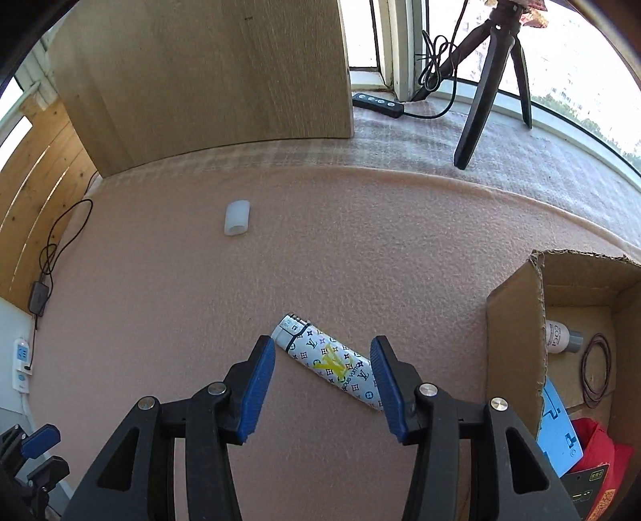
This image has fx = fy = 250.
[request] The lighter at pixel (329, 364) closer than the pink cloth at pixel (320, 249)?
[reply] Yes
[request] Seen from the camera, which is farther off, the small translucent white cap at pixel (236, 218) or the open cardboard box at pixel (514, 320)?
[reply] small translucent white cap
[request] Please report the distance between the lens and the dark tripod at pixel (480, 95). In cm, please. Just the number.
[reply] 14.1
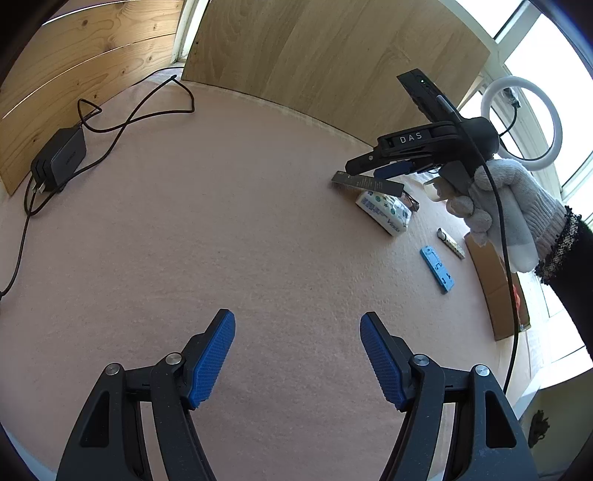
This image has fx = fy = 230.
[request] Point (409, 330) closer than point (231, 249)?
[reply] No
[request] Seen from the camera, which is farther off, the pink cloth at pixel (222, 229) or point (316, 88)?
[reply] point (316, 88)
[request] Please report the distance between the lens and point (226, 140). In cm, please. Just the number.
[reply] 25.6
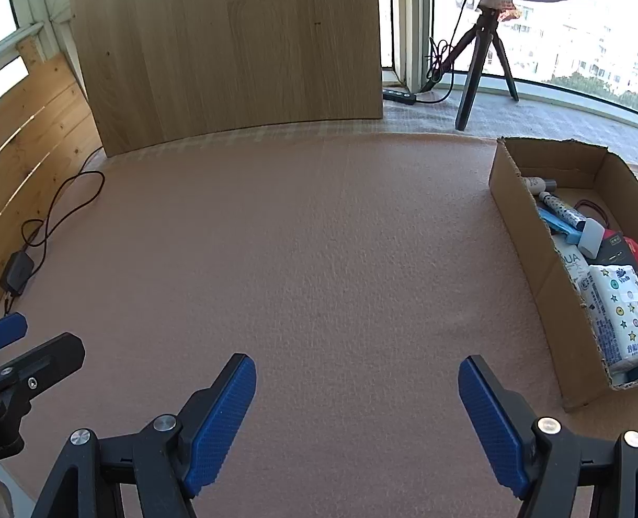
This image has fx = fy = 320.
[request] The pink cloth at pixel (328, 250) closer than the cardboard box at pixel (527, 224)?
[reply] No
[request] Seen from the camera, which is farther off, the tissue pack at pixel (624, 316) or point (526, 437)?
[reply] tissue pack at pixel (624, 316)
[request] Please report the distance between the lens and point (413, 134). In cm, please. Just the number.
[reply] 39.5
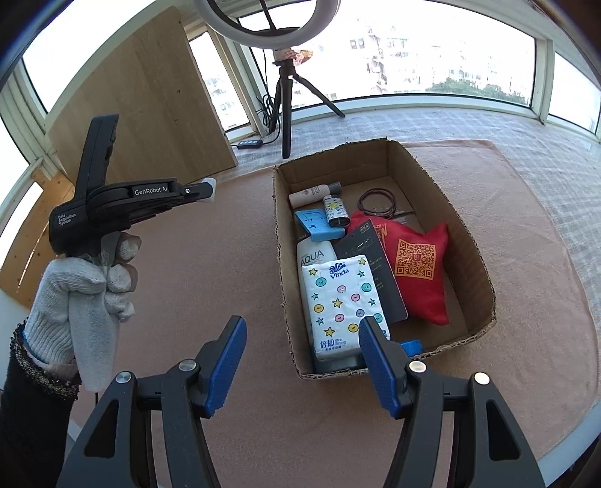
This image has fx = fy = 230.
[request] Point (308, 209) closer than the Vinda tissue pack at pixel (340, 300)?
[reply] No
[request] Seen from the camera, which is farther off, point (443, 252) or point (163, 326)?
[reply] point (163, 326)
[request] Please report the distance between the lens and point (263, 64). In cm, please. Just the number.
[reply] 37.8
